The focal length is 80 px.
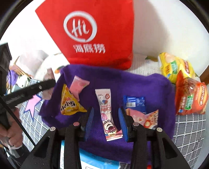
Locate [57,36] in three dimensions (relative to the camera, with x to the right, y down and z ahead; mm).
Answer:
(-132, -143, 157)

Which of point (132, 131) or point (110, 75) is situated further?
point (110, 75)

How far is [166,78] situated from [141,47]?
0.16 metres

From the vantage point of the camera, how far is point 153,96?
178 mm

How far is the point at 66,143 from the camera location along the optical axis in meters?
0.05

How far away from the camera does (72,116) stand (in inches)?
7.82

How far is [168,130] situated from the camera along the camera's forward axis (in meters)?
0.12

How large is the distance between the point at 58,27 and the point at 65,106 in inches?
7.69

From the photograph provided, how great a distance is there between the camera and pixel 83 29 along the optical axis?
5.20 inches

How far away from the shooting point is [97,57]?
0.21m

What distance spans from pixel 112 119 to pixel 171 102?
0.15 metres

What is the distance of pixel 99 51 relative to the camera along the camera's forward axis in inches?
7.31

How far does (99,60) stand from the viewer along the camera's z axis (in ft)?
0.72

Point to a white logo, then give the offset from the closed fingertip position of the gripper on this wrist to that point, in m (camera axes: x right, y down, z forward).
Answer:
[94,32], offset (-0.026, -0.153, 0.007)

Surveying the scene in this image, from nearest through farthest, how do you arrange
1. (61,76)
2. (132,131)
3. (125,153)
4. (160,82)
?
(132,131), (125,153), (160,82), (61,76)

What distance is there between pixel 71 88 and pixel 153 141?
217 millimetres

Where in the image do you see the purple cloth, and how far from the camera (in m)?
(130,84), 0.204 m

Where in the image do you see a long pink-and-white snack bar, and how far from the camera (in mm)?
(107, 111), 170 mm

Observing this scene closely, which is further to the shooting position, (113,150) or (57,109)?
(57,109)

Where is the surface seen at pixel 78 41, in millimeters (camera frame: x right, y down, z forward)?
(-70, -119, 169)
